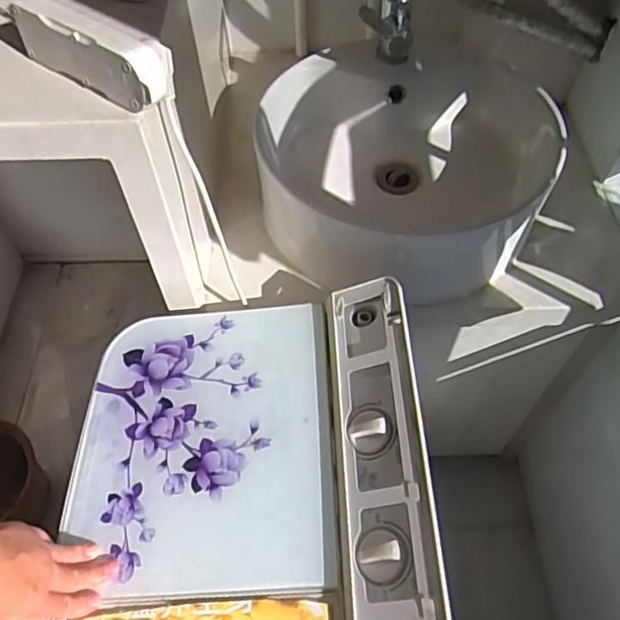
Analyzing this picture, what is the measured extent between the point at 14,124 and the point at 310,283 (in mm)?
392

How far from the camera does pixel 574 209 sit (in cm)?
86.7

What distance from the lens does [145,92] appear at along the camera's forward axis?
47.9cm

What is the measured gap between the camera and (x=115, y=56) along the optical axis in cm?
46.9

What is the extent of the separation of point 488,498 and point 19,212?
1.306m

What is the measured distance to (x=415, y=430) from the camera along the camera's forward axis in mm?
542

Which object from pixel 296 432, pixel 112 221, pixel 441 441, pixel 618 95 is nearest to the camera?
pixel 296 432

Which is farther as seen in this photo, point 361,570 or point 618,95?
point 618,95

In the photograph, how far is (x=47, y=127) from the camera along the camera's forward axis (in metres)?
0.516

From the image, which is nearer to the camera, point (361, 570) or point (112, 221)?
point (361, 570)

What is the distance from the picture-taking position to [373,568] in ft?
1.697

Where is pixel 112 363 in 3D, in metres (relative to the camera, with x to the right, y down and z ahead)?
(-0.233, 0.064, 0.682)

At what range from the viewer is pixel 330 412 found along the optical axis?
0.615 metres

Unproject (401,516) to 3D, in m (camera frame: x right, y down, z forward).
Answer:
(0.084, 0.190, 0.530)

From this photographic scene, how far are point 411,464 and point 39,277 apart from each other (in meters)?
1.452

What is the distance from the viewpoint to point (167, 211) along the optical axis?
23.46 inches

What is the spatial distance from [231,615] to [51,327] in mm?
1281

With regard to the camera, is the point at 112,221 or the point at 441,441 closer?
the point at 441,441

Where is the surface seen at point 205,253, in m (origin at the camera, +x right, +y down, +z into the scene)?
(-0.150, -0.081, 0.830)

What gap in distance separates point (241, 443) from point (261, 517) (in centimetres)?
8.0

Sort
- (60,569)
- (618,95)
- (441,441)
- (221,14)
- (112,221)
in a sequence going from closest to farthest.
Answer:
1. (60,569)
2. (618,95)
3. (221,14)
4. (441,441)
5. (112,221)

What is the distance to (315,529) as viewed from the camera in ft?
1.809

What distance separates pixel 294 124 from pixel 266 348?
357 mm
